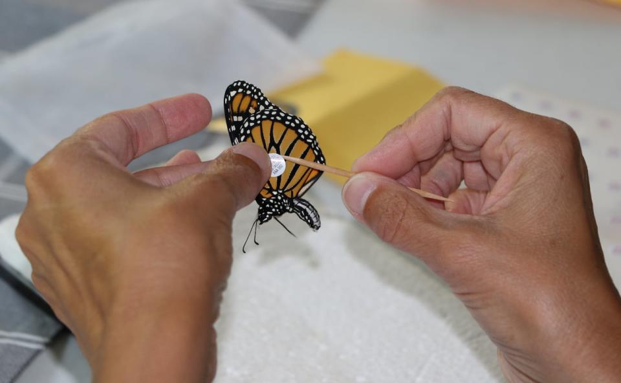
How far is the folded yellow paper at pixel (356, 103) away from the monarch butterfly at pixel (279, 141)?
approximately 15.2 cm

How long is it, the monarch butterfly?
approximately 5.5 cm

I'm trying to figure out if the monarch butterfly or the folded yellow paper is closer to the camera. Which?
the monarch butterfly

